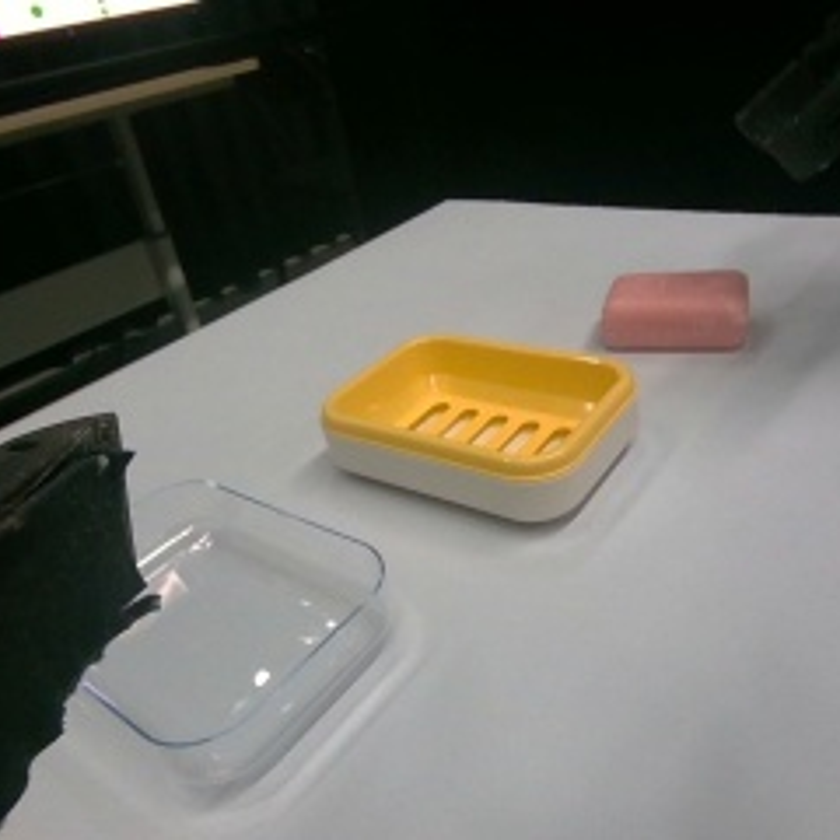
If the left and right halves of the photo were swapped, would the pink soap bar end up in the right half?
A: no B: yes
A
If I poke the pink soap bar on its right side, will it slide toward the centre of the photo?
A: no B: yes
B
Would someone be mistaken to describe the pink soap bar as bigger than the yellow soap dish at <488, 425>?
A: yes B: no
A
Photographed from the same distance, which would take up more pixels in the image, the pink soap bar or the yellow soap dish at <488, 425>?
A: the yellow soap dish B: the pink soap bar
A
